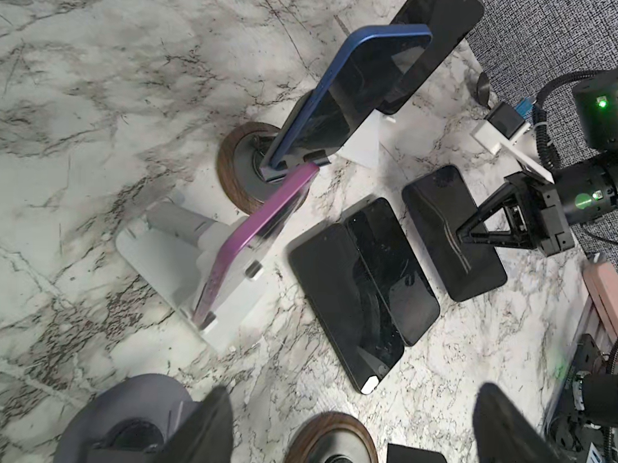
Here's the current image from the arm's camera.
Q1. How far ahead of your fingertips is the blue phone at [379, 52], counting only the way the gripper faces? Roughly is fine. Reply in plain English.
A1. Moving straight along its axis, the tool tip reaches the level of the blue phone at [379, 52] after 17 centimeters.

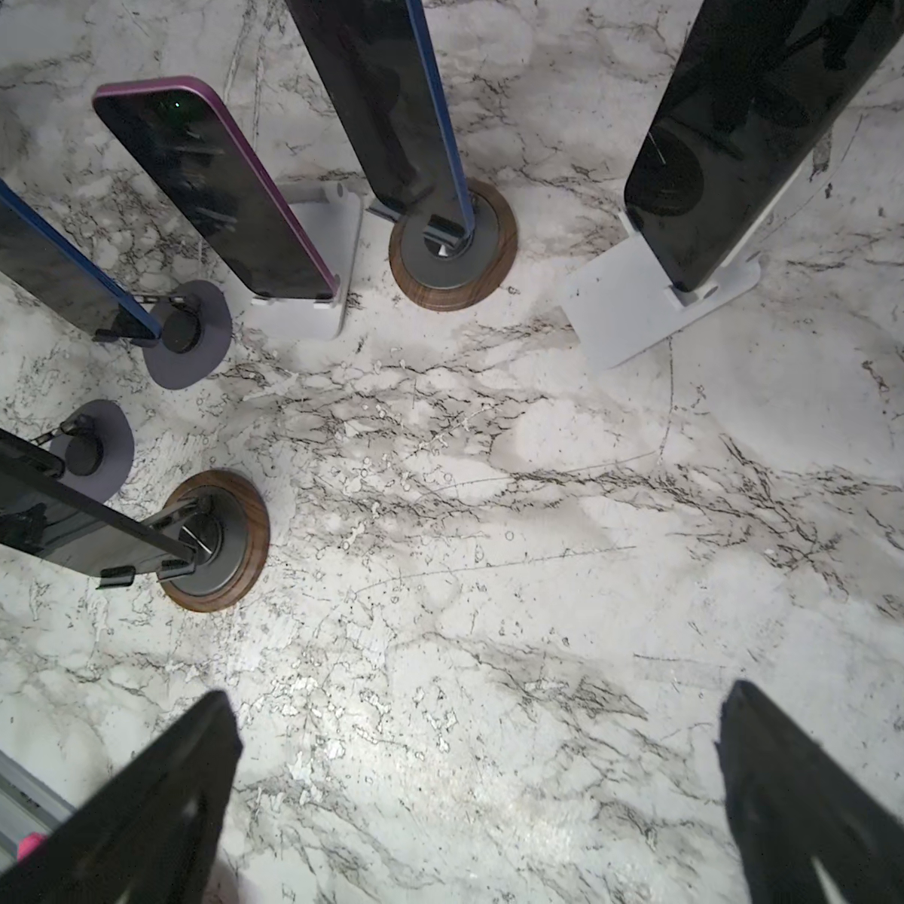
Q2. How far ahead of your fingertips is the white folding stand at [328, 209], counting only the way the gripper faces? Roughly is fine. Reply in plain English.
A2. Moving straight along its axis, the tool tip reaches the level of the white folding stand at [328, 209] after 35 centimeters.

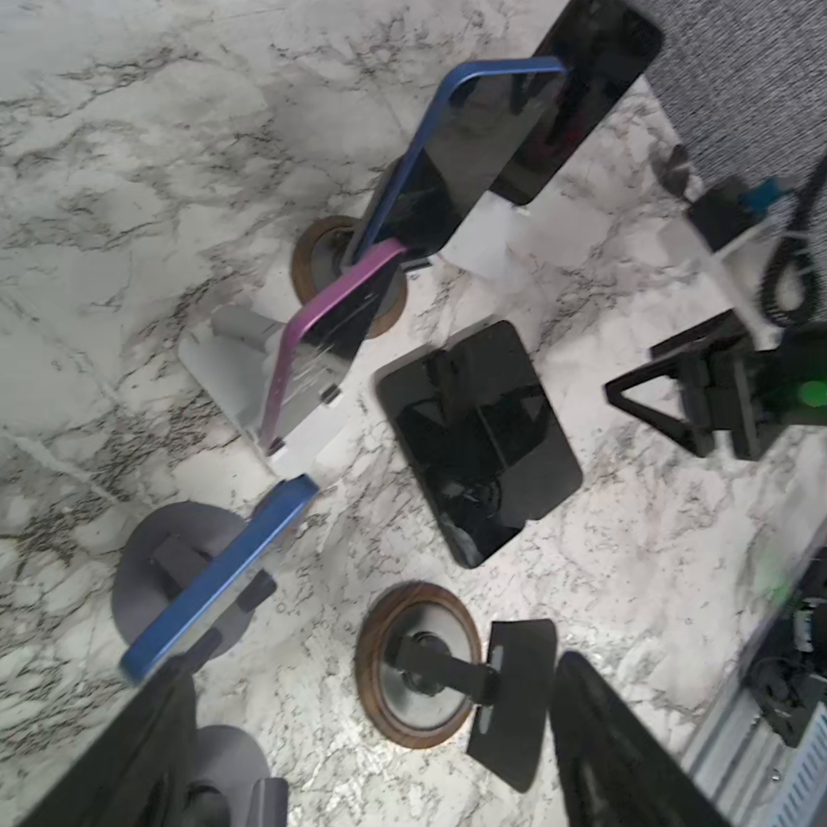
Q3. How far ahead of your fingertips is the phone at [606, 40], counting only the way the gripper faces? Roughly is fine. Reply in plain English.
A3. Moving straight along its axis, the tool tip reaches the level of the phone at [606, 40] after 35 centimeters.

